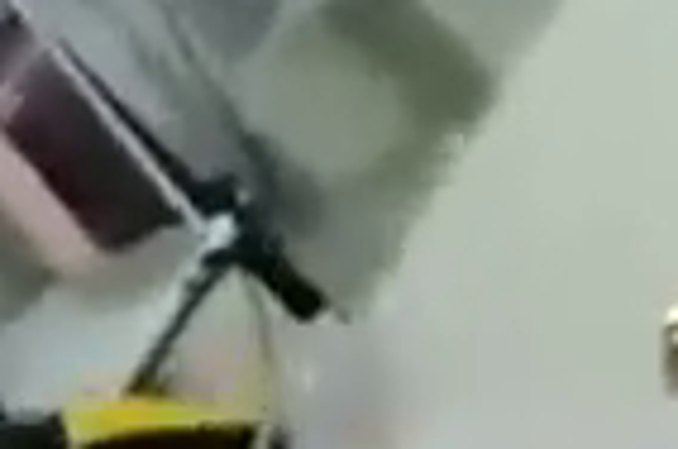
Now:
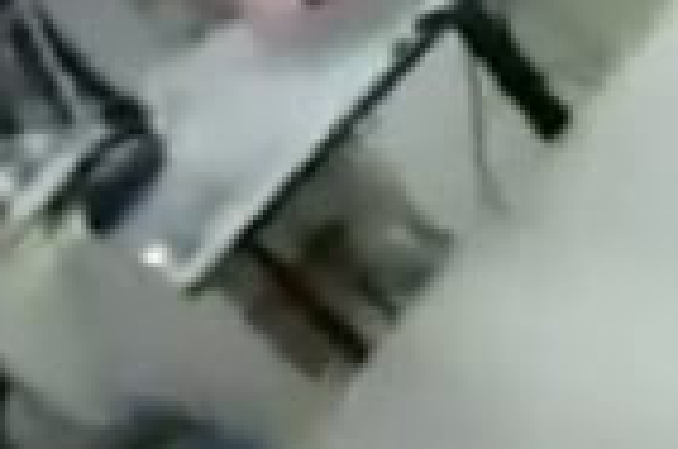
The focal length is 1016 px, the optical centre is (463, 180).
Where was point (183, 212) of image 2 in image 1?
out of view
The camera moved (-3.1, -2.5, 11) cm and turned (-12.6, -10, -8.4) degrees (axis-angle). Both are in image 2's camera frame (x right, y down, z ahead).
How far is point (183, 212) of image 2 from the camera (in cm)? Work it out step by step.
In image 1: out of view, so can't triangulate
Depth ≈ 68.0 cm
